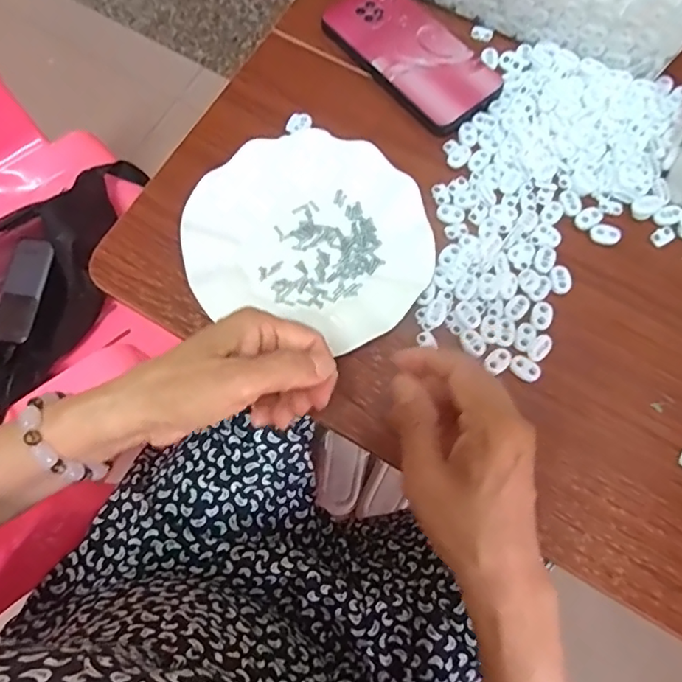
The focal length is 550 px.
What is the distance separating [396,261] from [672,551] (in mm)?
282

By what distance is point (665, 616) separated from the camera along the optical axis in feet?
1.252

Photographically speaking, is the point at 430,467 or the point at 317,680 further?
the point at 317,680

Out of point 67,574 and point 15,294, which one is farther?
point 15,294

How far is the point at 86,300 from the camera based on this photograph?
0.622 m

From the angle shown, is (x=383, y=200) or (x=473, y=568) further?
(x=383, y=200)

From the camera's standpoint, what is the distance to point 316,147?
0.464m

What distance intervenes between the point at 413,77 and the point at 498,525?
0.384 metres

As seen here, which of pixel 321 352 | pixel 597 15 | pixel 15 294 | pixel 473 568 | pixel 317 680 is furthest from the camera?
pixel 15 294

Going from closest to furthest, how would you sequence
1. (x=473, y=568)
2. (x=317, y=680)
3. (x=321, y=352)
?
(x=473, y=568)
(x=321, y=352)
(x=317, y=680)

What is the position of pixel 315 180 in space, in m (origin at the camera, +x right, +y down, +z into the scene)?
(-0.022, -0.132, 0.458)

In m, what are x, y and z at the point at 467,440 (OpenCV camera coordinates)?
(0.065, 0.052, 0.291)

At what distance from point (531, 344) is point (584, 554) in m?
0.151

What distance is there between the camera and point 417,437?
1.000ft

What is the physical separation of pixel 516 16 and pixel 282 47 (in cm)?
20.7

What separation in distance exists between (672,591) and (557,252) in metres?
0.255

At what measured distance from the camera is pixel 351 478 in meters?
0.877

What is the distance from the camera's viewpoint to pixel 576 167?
469 millimetres

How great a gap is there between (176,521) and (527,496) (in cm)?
31.3

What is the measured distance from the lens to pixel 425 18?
20.28 inches

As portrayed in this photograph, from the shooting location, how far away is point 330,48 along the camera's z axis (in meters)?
0.521

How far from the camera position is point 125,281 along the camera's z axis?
0.436 metres

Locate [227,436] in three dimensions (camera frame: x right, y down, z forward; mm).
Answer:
(-103, 86, 492)
